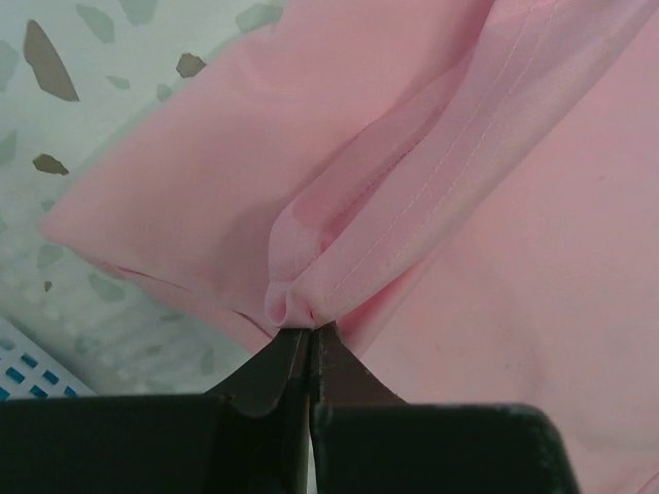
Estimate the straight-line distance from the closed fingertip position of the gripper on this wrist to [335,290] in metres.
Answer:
0.014

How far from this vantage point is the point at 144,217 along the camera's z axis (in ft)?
0.527

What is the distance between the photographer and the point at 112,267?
0.544 feet

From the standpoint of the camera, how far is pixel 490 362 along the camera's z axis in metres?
0.205

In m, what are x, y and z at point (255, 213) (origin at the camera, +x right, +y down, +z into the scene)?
(-0.033, -0.015, 0.167)

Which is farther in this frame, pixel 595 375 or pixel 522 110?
pixel 595 375

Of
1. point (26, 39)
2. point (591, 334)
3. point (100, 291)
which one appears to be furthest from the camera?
point (591, 334)

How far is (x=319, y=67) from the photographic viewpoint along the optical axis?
0.151 metres

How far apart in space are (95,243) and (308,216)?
0.086m

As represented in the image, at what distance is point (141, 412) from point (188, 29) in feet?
0.492

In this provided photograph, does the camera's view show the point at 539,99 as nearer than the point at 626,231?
Yes

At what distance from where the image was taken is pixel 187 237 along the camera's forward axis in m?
0.166

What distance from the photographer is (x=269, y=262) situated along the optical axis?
6.74 inches

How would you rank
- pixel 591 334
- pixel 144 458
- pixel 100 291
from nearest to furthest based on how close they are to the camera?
1. pixel 144 458
2. pixel 100 291
3. pixel 591 334

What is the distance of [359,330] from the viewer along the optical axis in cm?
18.0

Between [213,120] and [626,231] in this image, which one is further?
[626,231]

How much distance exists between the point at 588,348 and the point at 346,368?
0.178m

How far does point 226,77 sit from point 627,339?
23.1 centimetres

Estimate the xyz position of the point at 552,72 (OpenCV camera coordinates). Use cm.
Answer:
(8.1, -6.6, 14.8)

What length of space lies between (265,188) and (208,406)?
0.136 meters

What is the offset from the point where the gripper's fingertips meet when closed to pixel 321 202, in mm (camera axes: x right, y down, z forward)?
(2, -44, 17)

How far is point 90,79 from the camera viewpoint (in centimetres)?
14.6

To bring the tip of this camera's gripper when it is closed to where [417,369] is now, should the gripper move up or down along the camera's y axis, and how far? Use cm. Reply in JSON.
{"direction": "down", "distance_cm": 3.6}

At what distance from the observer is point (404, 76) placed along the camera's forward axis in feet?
0.513

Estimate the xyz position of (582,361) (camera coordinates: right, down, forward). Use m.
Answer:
(0.130, 0.059, 0.210)

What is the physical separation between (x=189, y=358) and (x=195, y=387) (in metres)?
0.016

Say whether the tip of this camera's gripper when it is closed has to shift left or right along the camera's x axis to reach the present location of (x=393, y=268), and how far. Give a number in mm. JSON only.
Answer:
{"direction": "right", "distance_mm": 30}
